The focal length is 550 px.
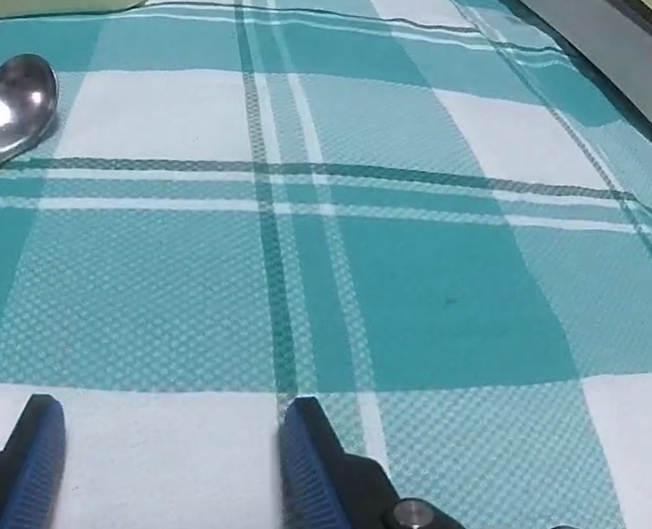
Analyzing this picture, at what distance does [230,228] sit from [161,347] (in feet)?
0.148

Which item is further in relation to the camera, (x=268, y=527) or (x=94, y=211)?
(x=94, y=211)

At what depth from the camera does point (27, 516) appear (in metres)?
0.074

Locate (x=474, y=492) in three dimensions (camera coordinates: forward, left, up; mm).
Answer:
(114, -36, -50)

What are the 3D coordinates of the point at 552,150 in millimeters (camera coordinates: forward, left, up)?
(229, -105, 49)

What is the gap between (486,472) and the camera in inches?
4.62

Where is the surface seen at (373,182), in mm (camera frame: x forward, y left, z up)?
(183, -16, 27)

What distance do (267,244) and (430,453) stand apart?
0.072 m

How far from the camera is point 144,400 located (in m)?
0.112

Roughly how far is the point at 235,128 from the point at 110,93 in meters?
0.054

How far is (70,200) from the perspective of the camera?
149mm

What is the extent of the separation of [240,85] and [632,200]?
7.04 inches

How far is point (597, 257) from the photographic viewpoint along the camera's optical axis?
182 millimetres

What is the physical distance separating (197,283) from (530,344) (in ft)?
0.309

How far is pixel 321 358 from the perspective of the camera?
0.131 metres

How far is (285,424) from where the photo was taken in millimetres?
111

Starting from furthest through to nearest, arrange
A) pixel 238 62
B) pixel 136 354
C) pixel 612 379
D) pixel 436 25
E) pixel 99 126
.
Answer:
1. pixel 436 25
2. pixel 238 62
3. pixel 99 126
4. pixel 612 379
5. pixel 136 354

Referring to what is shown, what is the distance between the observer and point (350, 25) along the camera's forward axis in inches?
11.09

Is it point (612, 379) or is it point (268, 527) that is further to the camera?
point (612, 379)

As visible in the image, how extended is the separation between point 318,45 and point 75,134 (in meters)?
0.134

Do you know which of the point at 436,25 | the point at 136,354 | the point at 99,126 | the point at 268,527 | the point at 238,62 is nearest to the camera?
the point at 268,527

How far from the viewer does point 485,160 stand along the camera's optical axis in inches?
8.23

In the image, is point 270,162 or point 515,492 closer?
point 515,492
